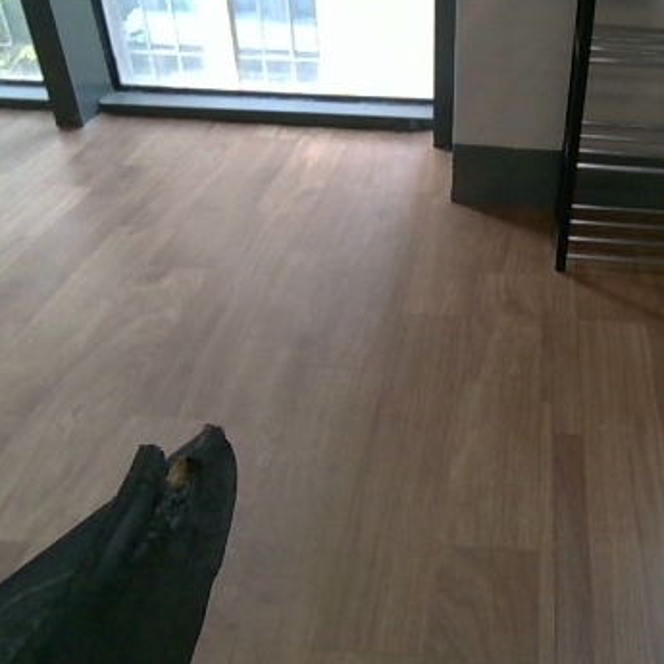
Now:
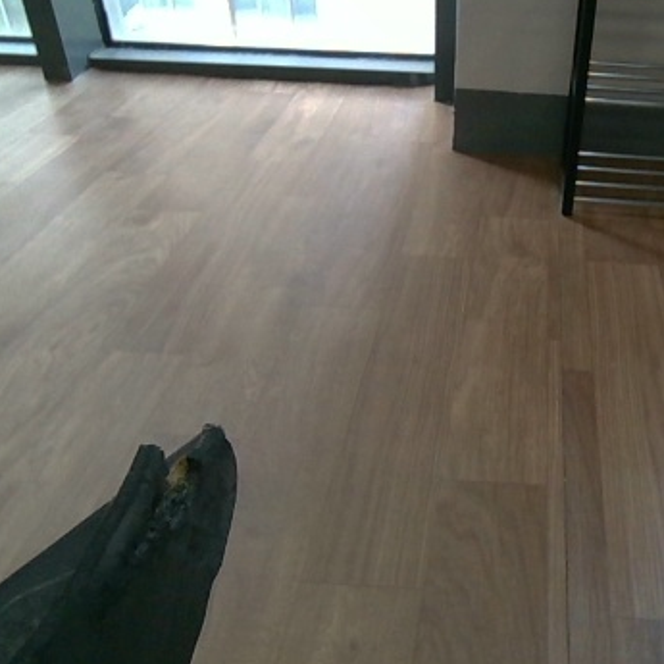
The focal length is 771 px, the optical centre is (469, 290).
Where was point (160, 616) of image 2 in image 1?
on the gripper
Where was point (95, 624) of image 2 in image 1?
on the gripper
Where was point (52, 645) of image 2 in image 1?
on the gripper
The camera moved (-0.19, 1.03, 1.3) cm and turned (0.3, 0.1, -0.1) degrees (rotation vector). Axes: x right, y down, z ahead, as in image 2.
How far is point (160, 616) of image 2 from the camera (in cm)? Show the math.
Same point in image 1: it moves with the camera, so can't triangulate
Estimated depth ≈ 8.0 cm
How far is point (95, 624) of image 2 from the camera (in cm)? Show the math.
Same point in image 1: it moves with the camera, so can't triangulate
Estimated depth ≈ 6.8 cm
